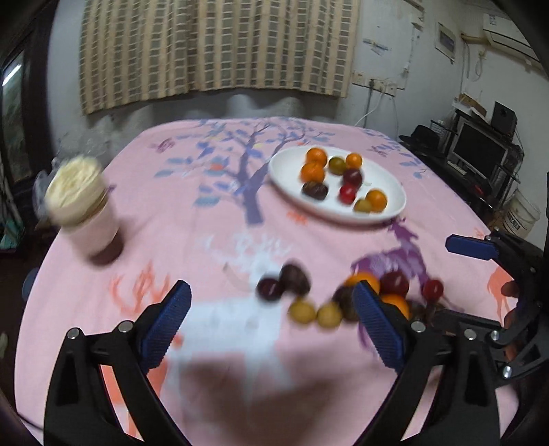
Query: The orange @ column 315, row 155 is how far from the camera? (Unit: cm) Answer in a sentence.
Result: Looking through the camera, the orange @ column 315, row 155 is about 39.0 cm away.
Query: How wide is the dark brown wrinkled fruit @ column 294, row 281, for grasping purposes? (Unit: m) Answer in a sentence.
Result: Edge to edge, the dark brown wrinkled fruit @ column 294, row 281 spans 0.032 m.
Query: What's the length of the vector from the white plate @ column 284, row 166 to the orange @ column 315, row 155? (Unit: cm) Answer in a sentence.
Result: The white plate @ column 284, row 166 and the orange @ column 315, row 155 are 6.5 cm apart.
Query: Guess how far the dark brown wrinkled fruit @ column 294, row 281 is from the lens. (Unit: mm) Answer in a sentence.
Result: The dark brown wrinkled fruit @ column 294, row 281 sits 195 mm from the camera.
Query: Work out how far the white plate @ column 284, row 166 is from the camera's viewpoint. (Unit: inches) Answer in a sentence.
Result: Relative to the camera, the white plate @ column 284, row 166 sits at a depth of 15.3 in.
